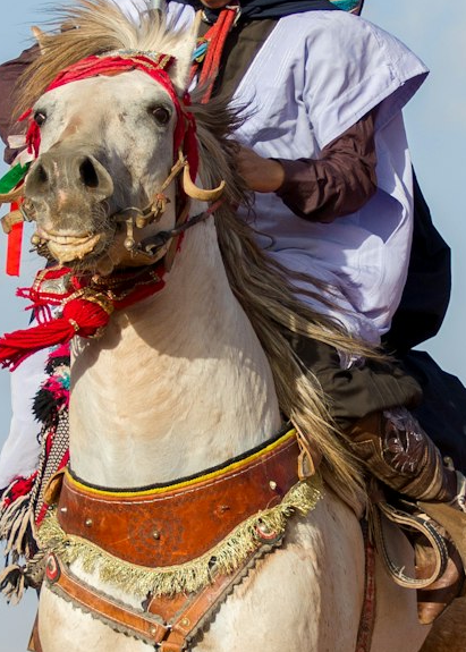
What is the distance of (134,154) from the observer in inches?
378

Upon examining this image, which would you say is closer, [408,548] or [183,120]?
[183,120]

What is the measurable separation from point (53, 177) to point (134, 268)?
0.80 m

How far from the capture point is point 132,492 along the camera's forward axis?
10.4 metres

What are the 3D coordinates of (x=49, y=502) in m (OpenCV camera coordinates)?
(-0.50, 0.48, 11.11)

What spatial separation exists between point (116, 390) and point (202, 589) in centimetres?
55

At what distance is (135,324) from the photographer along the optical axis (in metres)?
10.2

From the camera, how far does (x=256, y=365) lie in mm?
10740

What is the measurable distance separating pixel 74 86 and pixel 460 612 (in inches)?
162

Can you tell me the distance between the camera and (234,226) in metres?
11.0

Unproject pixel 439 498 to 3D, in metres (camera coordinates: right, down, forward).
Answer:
(0.60, 0.50, 11.92)

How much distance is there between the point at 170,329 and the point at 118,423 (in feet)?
0.95

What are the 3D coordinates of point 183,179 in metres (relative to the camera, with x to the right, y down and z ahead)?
(-0.12, -0.35, 9.84)

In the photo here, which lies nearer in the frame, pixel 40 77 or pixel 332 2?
pixel 40 77

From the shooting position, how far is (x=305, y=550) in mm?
10430

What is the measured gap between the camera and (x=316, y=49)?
11.7 metres

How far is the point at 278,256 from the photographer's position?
11839 millimetres

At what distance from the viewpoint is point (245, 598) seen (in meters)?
10.2

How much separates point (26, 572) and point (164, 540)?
1495mm

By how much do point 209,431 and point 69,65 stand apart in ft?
3.30

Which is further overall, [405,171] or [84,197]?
[405,171]
